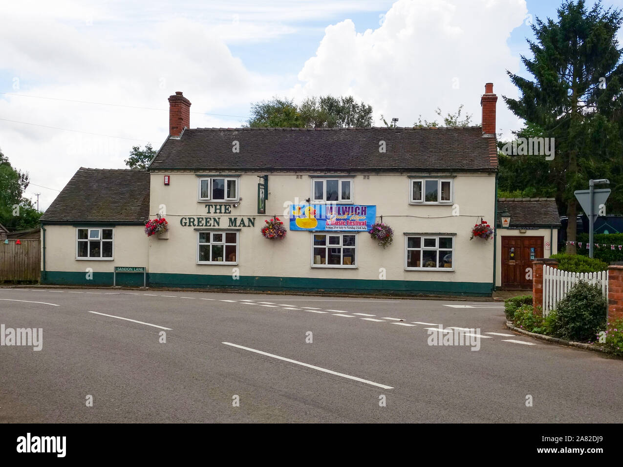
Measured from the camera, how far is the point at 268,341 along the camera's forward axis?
1179cm

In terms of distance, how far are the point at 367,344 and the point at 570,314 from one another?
4.15 m

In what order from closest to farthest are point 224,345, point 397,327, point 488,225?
point 224,345, point 397,327, point 488,225

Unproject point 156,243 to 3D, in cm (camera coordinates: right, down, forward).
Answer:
(-710, 46, 2800)

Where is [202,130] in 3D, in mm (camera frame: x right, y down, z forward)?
(-5401, -5075, 30250)

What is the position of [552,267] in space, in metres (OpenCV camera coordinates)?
(5.49, 0.78, 13.97)

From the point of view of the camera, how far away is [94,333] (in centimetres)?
1250

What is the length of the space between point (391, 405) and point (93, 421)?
330 cm

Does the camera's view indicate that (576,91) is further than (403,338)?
Yes

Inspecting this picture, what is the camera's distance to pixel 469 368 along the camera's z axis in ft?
31.1

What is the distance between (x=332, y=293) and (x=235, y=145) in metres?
8.35

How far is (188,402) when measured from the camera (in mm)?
7215

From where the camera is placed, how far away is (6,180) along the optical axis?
225 feet

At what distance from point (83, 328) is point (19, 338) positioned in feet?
5.04

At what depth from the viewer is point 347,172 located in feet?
88.1

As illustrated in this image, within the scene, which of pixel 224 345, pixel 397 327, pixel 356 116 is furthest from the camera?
pixel 356 116

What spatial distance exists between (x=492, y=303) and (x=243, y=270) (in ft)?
35.4

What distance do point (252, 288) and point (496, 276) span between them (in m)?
10.9

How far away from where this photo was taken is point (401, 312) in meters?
17.8

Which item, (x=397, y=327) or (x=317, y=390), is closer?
(x=317, y=390)

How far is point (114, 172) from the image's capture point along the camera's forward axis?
106 ft

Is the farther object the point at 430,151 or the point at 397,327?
the point at 430,151

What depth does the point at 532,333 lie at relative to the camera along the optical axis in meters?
13.2
